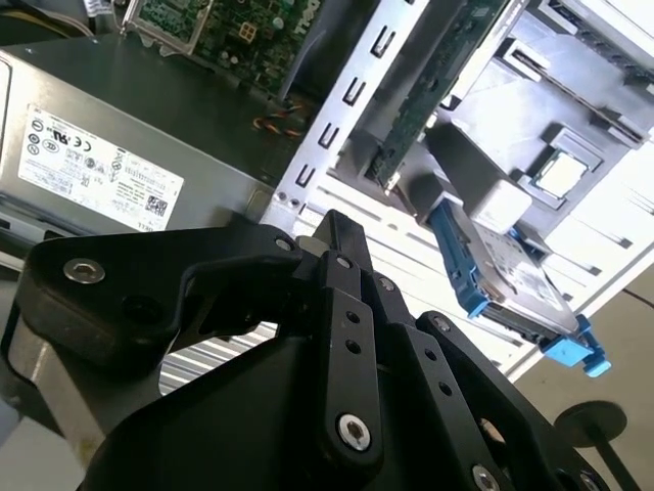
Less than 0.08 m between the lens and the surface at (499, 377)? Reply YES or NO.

NO

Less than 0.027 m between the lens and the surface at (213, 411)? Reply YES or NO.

NO

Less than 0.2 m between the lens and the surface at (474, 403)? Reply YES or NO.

YES

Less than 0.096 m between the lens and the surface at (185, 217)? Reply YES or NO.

NO

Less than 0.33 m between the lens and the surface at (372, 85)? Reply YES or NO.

YES

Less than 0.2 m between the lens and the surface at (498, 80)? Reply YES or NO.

NO

